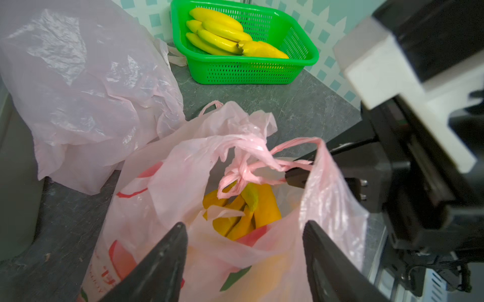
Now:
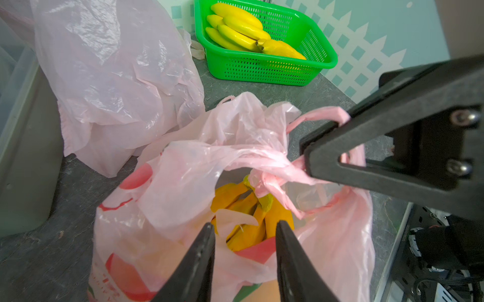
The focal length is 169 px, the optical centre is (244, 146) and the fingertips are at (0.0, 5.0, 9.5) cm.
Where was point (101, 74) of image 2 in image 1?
[68, 95]
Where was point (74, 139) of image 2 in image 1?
[47, 162]
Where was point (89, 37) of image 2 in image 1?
[53, 58]
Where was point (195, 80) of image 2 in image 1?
[172, 90]
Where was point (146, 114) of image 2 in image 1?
[121, 130]
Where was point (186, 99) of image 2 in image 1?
[164, 109]
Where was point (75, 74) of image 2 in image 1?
[40, 98]
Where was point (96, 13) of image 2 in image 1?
[58, 34]
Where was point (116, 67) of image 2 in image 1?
[86, 86]
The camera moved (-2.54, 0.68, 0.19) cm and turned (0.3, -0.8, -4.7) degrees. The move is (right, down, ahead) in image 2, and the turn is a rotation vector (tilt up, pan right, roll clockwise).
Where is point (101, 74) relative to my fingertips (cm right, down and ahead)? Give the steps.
Match in image 1: (68, 95)
Lens distortion: small
With the camera's turn undone = (68, 95) rotated by (-0.3, 0.8, 4.7) degrees = (78, 83)
Parallax in x = 78 − 101 = -23 px
Pixels from centre = 78 − 244 = -166 px
Depth = (focal length × move right − pixels from centre × move ahead) ÷ parallax = (169 × (-2.54) − (-166) × 0.19) ÷ (-23) = (-429.26 − (-31.54)) ÷ (-23) = -397.72 ÷ (-23) = 17.3 cm
Right of the camera ≈ -14.7 cm
Down from the camera ≈ -6.9 cm
Offset = (right, down, depth) − fingertips = (-14.7, -6.9, 17.3) − (0.0, 5.0, 9.5) = (-14.7, -11.9, 7.8) cm
Between the fingers? no
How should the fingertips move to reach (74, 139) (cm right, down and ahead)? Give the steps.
Match in image 1: (47, 162)
Lens distortion: small
With the camera's turn undone = (47, 162) rotated by (-0.3, 0.8, 4.7) degrees = (52, 147)
Parallax in x = 52 − 74 = -22 px
Pixels from centre = 52 − 244 = -192 px
Depth = (focal length × move right − pixels from centre × move ahead) ÷ parallax = (169 × (-2.54) − (-192) × 0.19) ÷ (-22) = (-429.26 − (-36.48)) ÷ (-22) = -392.78 ÷ (-22) = 17.9 cm
Right of the camera = (x − centre x) × depth ÷ focal length = (74 − 244) × 17.9 ÷ 169 = -18.0 cm
Down from the camera = (y − centre y) × depth ÷ focal length = (139 − 146) × 17.9 ÷ 169 = -0.7 cm
Offset = (right, down, depth) − fingertips = (-18.0, -0.7, 17.9) − (0.0, 5.0, 9.5) = (-18.0, -5.7, 8.4) cm
Between the fingers? no
